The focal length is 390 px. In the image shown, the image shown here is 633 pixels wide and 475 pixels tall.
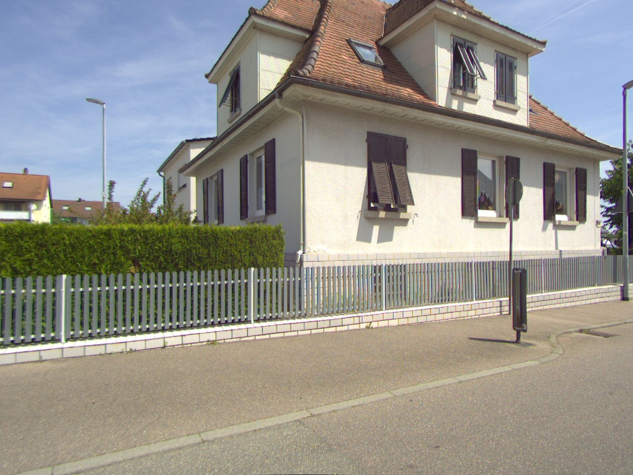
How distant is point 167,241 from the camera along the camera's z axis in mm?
5968

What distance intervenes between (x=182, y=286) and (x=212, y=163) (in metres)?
8.11

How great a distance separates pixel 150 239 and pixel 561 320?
26.5 ft

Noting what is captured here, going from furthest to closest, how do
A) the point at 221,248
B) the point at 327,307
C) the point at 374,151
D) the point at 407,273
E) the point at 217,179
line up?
the point at 217,179
the point at 374,151
the point at 407,273
the point at 327,307
the point at 221,248

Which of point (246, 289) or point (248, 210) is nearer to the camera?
point (246, 289)

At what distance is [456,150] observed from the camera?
32.9 ft

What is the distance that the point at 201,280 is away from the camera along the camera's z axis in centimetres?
591

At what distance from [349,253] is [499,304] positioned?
386 cm

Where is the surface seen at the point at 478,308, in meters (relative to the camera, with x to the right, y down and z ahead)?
(3.61, 1.52, 8.77)

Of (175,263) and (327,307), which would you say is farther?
(327,307)

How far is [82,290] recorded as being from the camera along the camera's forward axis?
519cm

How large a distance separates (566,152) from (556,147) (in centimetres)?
81

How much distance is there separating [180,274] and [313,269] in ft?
8.20

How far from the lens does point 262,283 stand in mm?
6415

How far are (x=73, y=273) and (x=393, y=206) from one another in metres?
6.37

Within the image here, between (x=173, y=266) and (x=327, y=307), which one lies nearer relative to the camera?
(x=173, y=266)

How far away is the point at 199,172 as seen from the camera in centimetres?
1450

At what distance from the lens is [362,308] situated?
737cm

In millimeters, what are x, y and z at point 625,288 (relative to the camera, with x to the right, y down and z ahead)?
(9543, 1520, 12272)

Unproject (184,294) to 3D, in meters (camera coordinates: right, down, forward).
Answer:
(-1.96, 0.81, 5.74)

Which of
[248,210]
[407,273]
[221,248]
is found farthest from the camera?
[248,210]

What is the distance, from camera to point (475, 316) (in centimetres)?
827

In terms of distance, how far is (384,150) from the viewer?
882 centimetres
